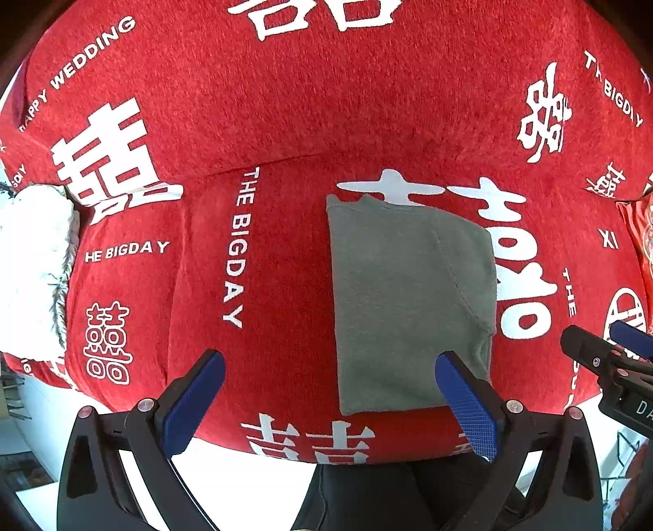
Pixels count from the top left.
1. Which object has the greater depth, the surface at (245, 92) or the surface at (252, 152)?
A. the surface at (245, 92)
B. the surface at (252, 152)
B
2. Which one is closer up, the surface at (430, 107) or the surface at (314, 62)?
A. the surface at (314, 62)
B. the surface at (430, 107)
A
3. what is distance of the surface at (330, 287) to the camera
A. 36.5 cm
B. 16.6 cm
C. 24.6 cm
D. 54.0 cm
A
